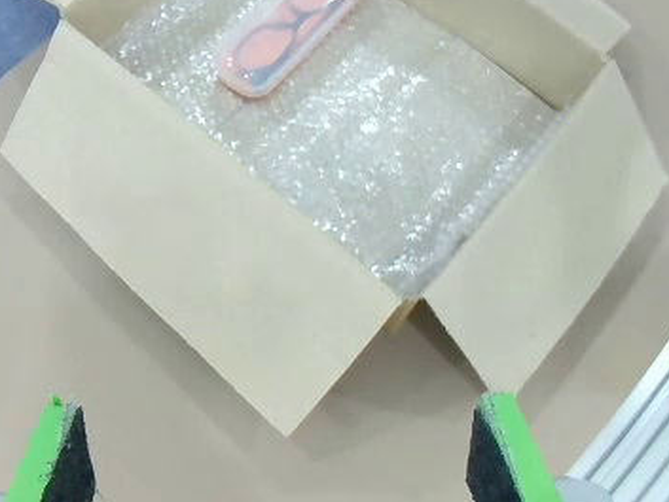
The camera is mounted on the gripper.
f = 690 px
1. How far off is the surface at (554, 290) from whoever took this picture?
about 478 mm
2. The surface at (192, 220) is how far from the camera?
about 469 mm
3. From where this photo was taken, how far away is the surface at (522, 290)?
about 459 mm
